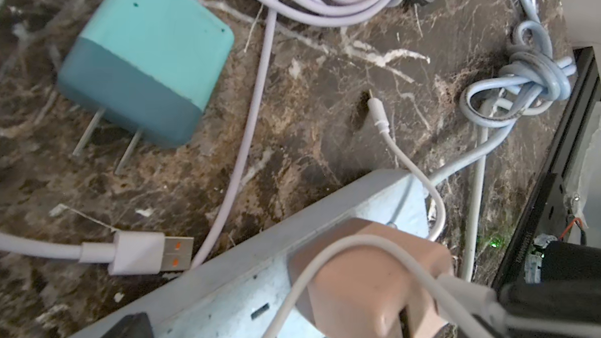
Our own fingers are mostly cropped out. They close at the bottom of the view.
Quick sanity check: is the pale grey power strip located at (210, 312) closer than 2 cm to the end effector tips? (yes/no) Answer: No
